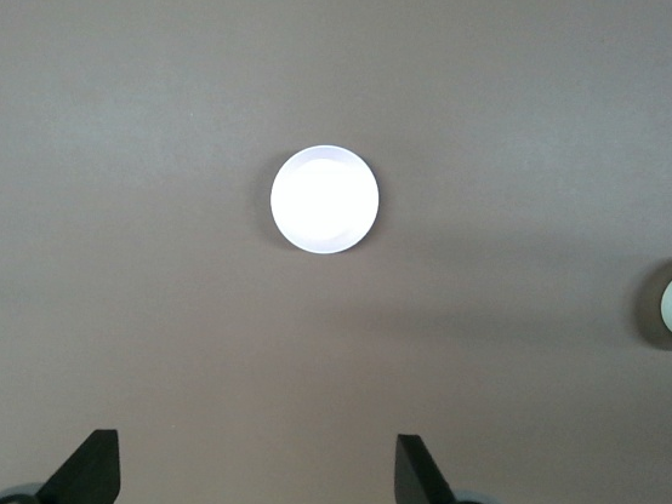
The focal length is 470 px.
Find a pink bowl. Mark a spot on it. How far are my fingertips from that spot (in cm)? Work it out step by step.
Where the fingertips would meet: pixel (258, 461), depth ≈ 16.4 cm
Pink bowl: pixel (324, 199), depth ≈ 56.4 cm
Forward = object depth - fingertip depth = 56.4 - 16.4 = 40.0 cm
Right of the fingertips ≈ 5.4 cm
Down from the fingertips ≈ -16.4 cm
Straight-line distance = √(forward² + right² + down²) = √(40.0² + 5.4² + (-16.4)²) = 43.6 cm
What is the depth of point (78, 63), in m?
0.551
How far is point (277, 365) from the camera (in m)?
0.619
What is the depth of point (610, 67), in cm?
52.4
